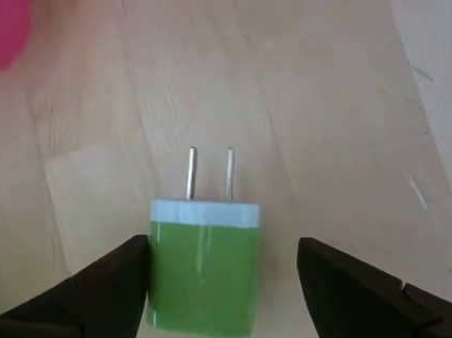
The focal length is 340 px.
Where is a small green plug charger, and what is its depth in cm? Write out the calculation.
Location: (204, 278)
Edges: (150, 240), (258, 246)
Apparent span = sqrt((258 - 150)^2 + (246 - 240)^2) = 108 px
Actual span: about 3.1 cm
Distance = focal length * actual span / apparent span = 340 * 3.1 / 108 = 9.8 cm
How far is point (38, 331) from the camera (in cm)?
4.6
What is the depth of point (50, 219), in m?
0.141
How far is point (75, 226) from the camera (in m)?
0.138
